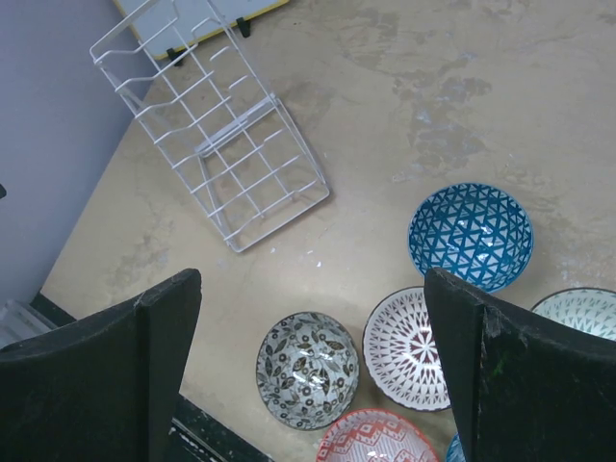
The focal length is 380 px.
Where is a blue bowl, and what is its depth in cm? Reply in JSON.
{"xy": [469, 230], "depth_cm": 41.9}
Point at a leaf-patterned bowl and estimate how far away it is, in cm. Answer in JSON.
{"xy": [306, 360], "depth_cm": 44.4}
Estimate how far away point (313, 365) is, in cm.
44.1
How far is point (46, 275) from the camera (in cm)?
71.6
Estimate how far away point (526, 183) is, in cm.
42.4
